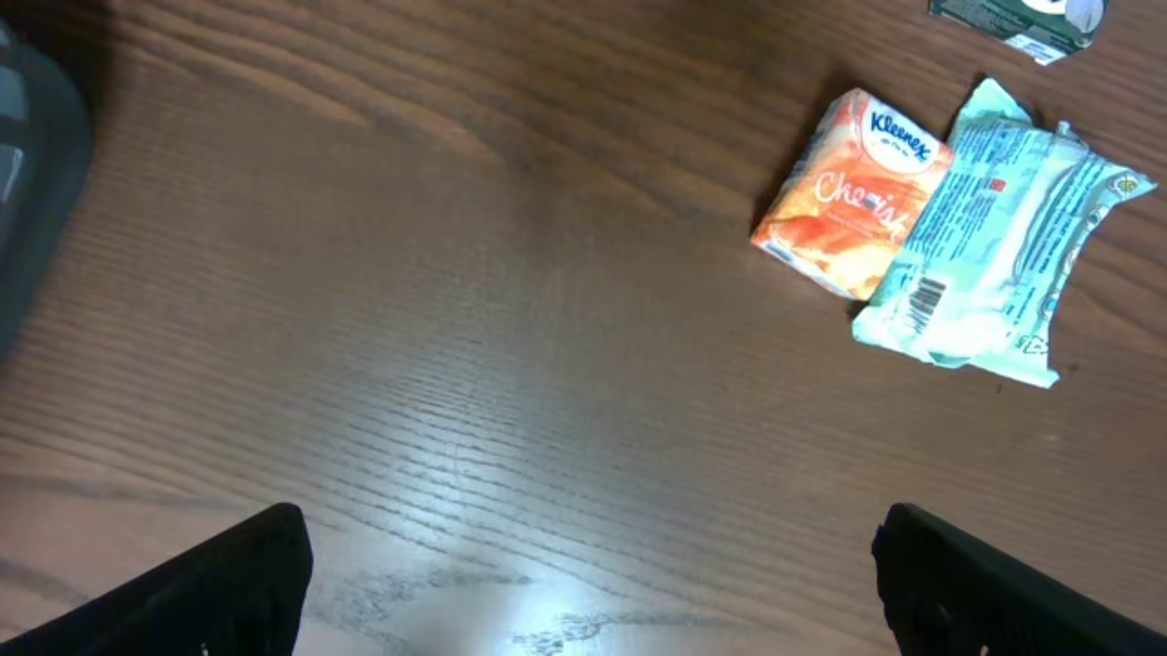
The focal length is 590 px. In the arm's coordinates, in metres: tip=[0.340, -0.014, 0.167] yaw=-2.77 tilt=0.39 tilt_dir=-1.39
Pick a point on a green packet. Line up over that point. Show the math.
Green packet: pixel (958, 312)
Where the gripper would land: (552, 376)
Gap right in the picture ≈ 0.169 m
Gap up in the picture ≈ 0.033 m
Picture right, in the arm's axes = (cos(yaw), sin(yaw)) = (cos(-2.77), sin(-2.77)) = (-0.932, -0.363)
Picture up, in the arm's axes = (-sin(yaw), cos(yaw)) = (0.363, -0.932)
Move = gap right × picture right + gap up × picture up = 0.169 × (-0.932, -0.363) + 0.033 × (0.363, -0.932) = (-0.146, -0.092) m
Target = tip + move = (0.340, -0.014) + (-0.146, -0.092) = (0.194, -0.106) m
Distance to move = √((-0.146)² + (-0.092)²) = 0.173 m
Lined up before the move (within 0.02 m)? 0.173 ≥ 0.02, so no
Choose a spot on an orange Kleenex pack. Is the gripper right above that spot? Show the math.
Orange Kleenex pack: pixel (868, 174)
Where the gripper would land: (552, 376)
Gap right in the picture ≈ 0.127 m
Gap up in the picture ≈ 0.089 m
Picture right, in the arm's axes = (cos(yaw), sin(yaw)) = (cos(-2.77), sin(-2.77)) = (-0.932, -0.363)
Picture up, in the arm's axes = (-sin(yaw), cos(yaw)) = (0.363, -0.932)
Move = gap right × picture right + gap up × picture up = 0.127 × (-0.932, -0.363) + 0.089 × (0.363, -0.932) = (-0.086, -0.129) m
Target = tip + move = (0.340, -0.014) + (-0.086, -0.129) = (0.254, -0.143) m
Distance to move = √((-0.086)² + (-0.129)²) = 0.155 m
Lined up (within 0.02 m)? 0.155 ≥ 0.02, so no
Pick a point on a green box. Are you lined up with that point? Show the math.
Green box: pixel (1047, 28)
Where the gripper would land: (552, 376)
Gap right in the picture ≈ 0.207 m
Gap up in the picture ≈ 0.153 m
Picture right, in the arm's axes = (cos(yaw), sin(yaw)) = (cos(-2.77), sin(-2.77)) = (-0.932, -0.363)
Picture up, in the arm's axes = (-sin(yaw), cos(yaw)) = (0.363, -0.932)
Move = gap right × picture right + gap up × picture up = 0.207 × (-0.932, -0.363) + 0.153 × (0.363, -0.932) = (-0.137, -0.218) m
Target = tip + move = (0.340, -0.014) + (-0.137, -0.218) = (0.203, -0.232) m
Distance to move = √((-0.137)² + (-0.218)²) = 0.257 m
Lined up (within 0.02 m)? 0.257 ≥ 0.02, so no
